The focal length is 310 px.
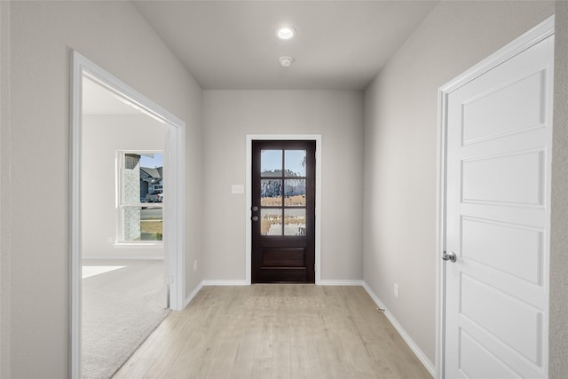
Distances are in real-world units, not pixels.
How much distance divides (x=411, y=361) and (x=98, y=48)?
3.02 metres

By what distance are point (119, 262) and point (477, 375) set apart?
5.47 metres

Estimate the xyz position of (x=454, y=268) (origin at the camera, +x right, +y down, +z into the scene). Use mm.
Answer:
(1094, 506, 2006)

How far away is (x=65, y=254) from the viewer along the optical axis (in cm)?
159

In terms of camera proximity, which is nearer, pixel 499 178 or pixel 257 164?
pixel 499 178

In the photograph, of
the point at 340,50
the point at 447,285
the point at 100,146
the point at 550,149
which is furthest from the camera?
the point at 100,146

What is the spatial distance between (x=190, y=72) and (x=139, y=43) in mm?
1218

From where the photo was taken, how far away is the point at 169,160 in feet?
10.9

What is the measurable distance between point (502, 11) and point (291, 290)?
11.2 feet

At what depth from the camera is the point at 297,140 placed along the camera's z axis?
424cm

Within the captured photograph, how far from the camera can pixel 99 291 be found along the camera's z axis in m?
3.89

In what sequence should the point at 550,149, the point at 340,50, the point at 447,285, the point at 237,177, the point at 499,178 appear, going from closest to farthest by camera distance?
the point at 550,149
the point at 499,178
the point at 447,285
the point at 340,50
the point at 237,177

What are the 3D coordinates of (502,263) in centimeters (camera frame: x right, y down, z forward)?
(110, 37, 157)

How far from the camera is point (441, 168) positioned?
2.13 metres

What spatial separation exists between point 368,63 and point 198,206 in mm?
2583

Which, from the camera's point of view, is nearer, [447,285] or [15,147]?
[15,147]

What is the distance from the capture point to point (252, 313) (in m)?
3.25

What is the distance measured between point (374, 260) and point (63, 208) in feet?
10.3

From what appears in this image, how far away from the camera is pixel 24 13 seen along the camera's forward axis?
1332 mm

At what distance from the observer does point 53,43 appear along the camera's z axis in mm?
1499

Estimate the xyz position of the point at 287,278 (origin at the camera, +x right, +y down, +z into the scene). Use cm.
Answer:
(5, 121, 429)

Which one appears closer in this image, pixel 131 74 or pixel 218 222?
pixel 131 74

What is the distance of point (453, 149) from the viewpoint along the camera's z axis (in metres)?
2.01
